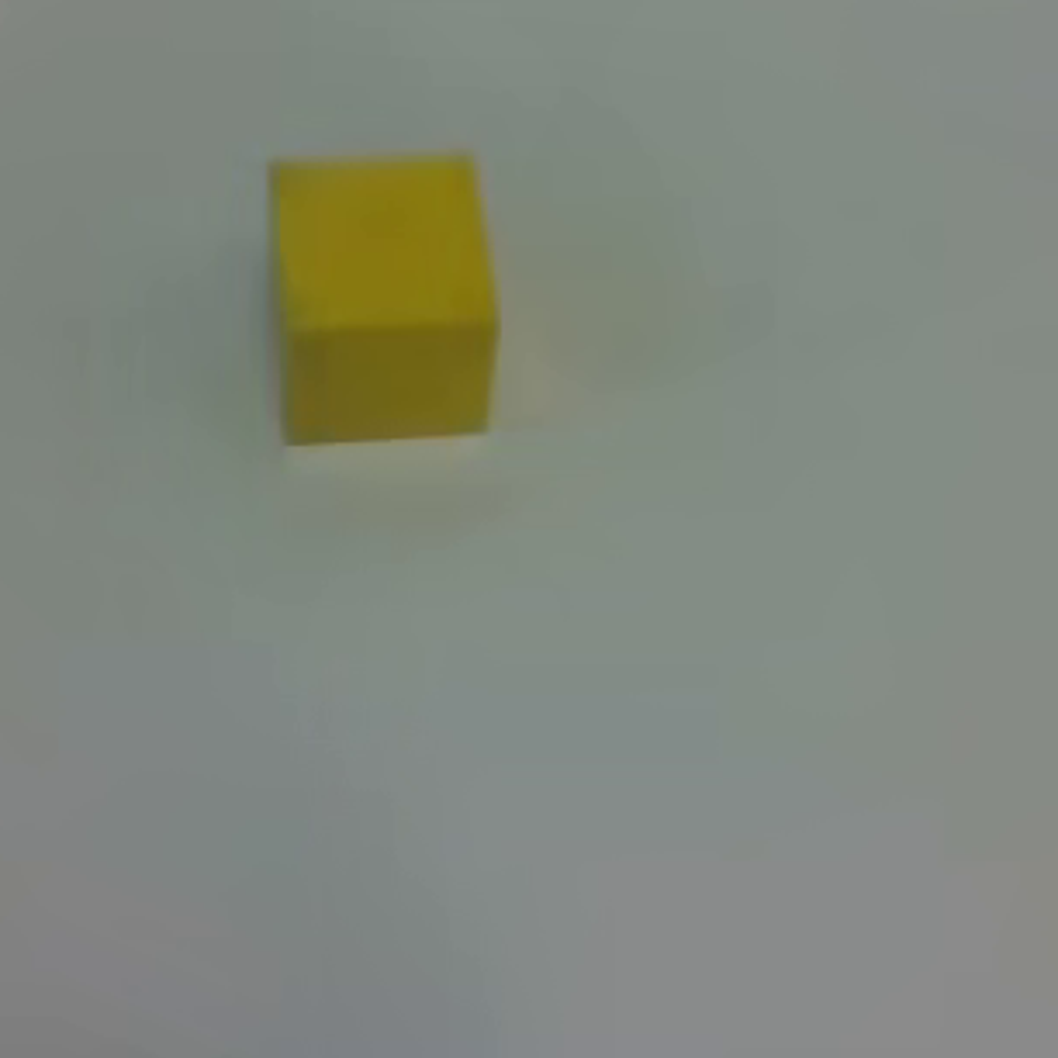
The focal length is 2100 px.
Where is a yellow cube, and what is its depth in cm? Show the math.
Pixel: (388, 326)
Endpoints: (379, 159), (393, 438)
Apparent span = sqrt((393 - 379)^2 + (438 - 159)^2) = 279 px
True span: about 5.3 cm
Depth = focal length * true span / apparent span = 2100 * 5.3 / 279 = 39.9 cm
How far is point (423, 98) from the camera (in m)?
0.45
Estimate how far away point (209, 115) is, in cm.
44.4
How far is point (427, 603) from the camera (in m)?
0.38
